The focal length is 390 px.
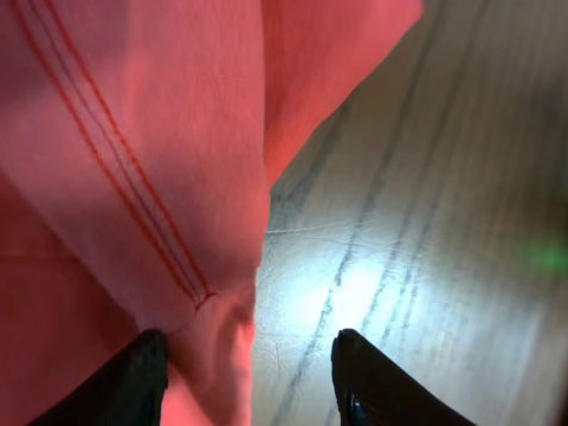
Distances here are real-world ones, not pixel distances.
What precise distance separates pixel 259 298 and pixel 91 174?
75 millimetres

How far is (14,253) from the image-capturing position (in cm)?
8.8

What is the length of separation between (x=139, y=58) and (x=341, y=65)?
0.057 meters

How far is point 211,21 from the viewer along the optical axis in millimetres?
91

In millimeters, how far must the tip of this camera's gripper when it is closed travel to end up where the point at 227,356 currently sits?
18

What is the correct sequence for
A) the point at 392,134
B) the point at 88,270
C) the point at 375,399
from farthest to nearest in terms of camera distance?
the point at 392,134 → the point at 88,270 → the point at 375,399

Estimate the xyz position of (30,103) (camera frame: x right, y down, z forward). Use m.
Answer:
(-0.056, -0.024, 0.080)

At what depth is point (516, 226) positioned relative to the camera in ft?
0.549

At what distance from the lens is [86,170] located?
8.5 cm

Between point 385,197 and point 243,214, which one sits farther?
point 385,197

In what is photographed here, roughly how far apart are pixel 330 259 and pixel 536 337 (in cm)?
10.4

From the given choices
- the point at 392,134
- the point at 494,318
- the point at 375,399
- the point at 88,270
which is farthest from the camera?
the point at 494,318

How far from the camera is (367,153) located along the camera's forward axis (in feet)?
0.476

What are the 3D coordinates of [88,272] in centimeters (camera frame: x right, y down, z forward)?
(-5.0, 1.5, 9.4)

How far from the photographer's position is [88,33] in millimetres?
80

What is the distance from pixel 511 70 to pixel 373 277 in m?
0.100

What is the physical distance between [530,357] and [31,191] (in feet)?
0.660

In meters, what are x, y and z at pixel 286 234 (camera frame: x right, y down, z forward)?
(0.001, 0.008, 0.139)

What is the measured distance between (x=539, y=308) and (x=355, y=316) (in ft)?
0.283

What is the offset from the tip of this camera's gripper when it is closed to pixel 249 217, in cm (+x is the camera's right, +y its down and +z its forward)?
(0.0, -3.3, 0.7)

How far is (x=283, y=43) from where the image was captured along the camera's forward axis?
106 millimetres

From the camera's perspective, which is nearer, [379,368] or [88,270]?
[379,368]

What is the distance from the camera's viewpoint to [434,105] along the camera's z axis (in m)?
0.151

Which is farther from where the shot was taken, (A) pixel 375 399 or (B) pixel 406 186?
(B) pixel 406 186

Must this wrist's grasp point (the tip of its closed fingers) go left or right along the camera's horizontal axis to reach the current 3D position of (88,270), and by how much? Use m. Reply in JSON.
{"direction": "left", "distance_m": 0.041}

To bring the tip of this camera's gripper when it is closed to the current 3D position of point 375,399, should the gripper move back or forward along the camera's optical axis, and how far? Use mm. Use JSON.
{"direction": "back", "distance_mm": 26}

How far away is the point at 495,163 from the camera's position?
0.162m
